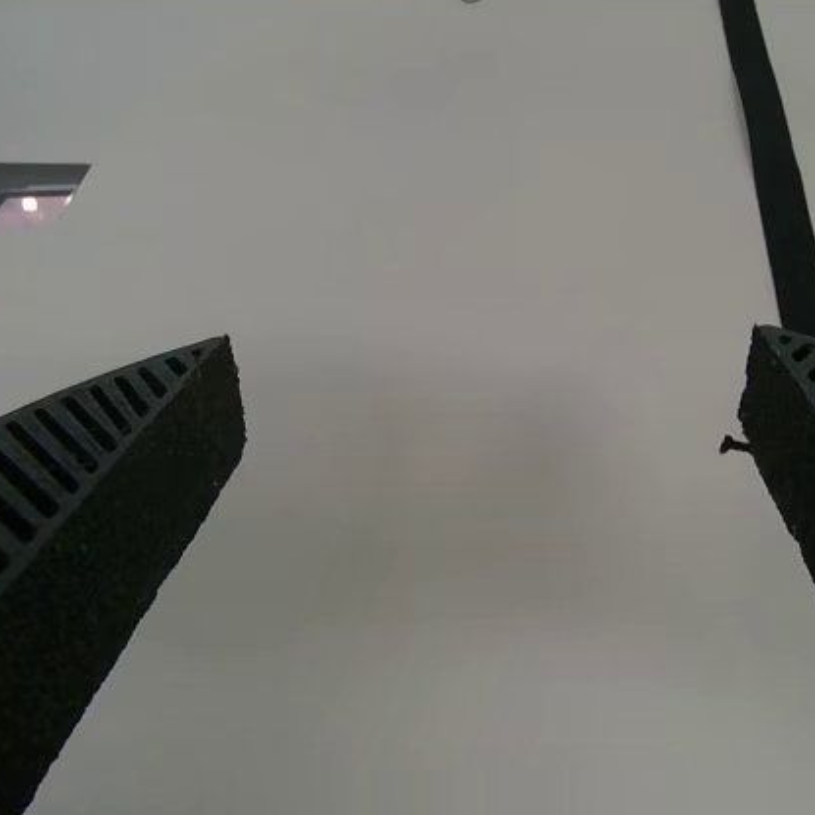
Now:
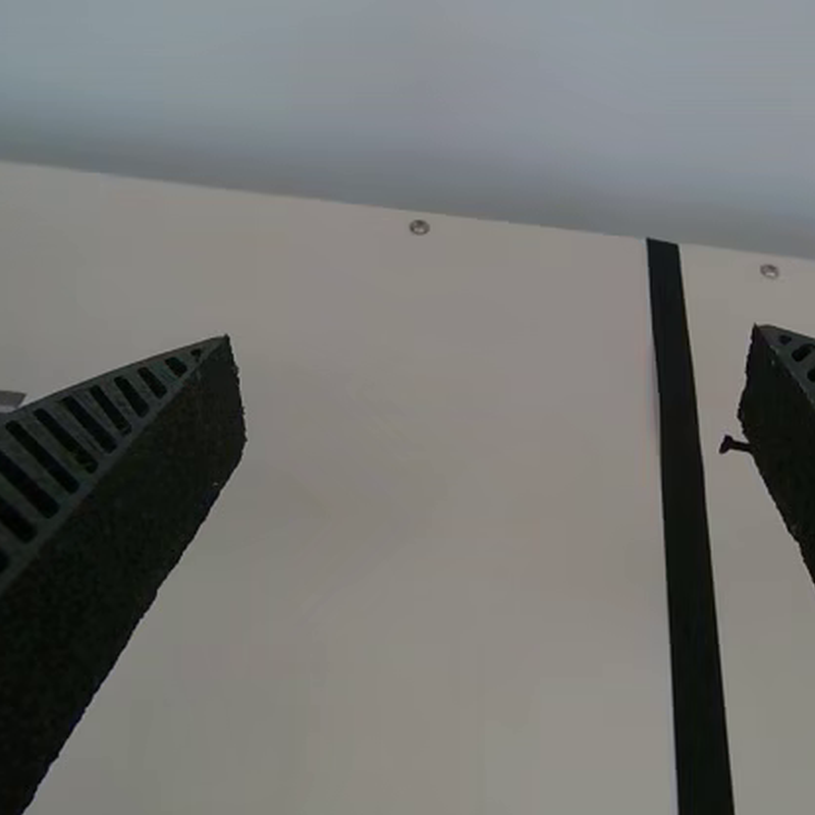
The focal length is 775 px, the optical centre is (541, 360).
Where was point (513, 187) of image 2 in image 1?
out of view
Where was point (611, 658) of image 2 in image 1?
[722, 350]
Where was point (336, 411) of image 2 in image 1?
[405, 158]
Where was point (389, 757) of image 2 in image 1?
[495, 445]
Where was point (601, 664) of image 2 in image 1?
[712, 355]
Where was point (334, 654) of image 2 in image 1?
[427, 361]
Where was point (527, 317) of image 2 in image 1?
[595, 64]
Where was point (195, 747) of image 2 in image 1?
[294, 446]
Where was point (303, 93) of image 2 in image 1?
out of view
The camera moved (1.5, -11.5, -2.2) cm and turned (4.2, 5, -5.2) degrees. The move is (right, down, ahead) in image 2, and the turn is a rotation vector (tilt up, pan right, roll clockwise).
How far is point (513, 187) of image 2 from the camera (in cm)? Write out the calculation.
In image 1: out of view, so can't triangulate
Estimated depth ≈ 59.6 cm
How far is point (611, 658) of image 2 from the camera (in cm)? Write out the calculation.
In image 1: (722, 350)
Lens distortion: small
Without the rotation = (722, 350) rotated by (-4.2, -5, 5.2) degrees = (650, 420)
Parallax in y = 420 - 658 = -238 px
Pixels from centre = 420 - 360 = 60 px
Depth = (focal length · move down - pixels from centre · move ahead) / parallax = (775 · (-11.5) - 60 · (-2.2)) / (-238) = (-8912.5 - (-132)) / (-238) = -8780.5 / (-238) = 36.9 cm
